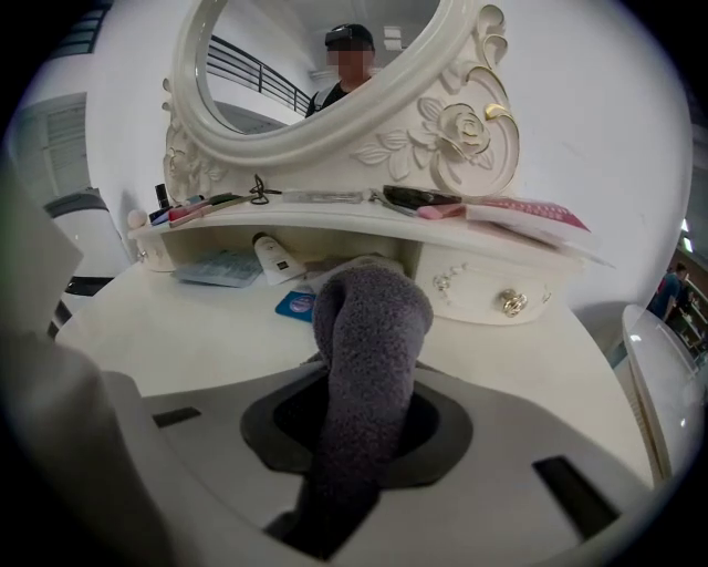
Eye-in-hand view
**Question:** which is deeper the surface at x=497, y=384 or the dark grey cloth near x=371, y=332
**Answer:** The surface at x=497, y=384

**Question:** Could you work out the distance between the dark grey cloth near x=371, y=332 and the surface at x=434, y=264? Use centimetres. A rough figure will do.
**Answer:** 9 cm

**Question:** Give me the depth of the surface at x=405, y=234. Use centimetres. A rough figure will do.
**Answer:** 11 cm

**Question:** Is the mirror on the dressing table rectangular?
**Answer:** No, it's rounded.

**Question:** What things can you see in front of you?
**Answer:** I can see a white dressing table with a mirror and a drawer, a grey fuzzy cloth, a white tube with a dark cap, a small blue packet or card, and assorted small items on the shelf.

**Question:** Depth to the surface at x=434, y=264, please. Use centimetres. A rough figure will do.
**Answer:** 13 cm

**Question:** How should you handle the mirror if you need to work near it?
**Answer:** Keep the gripper clear of the glass and move slowly, since it could crack or scratch if bumped.

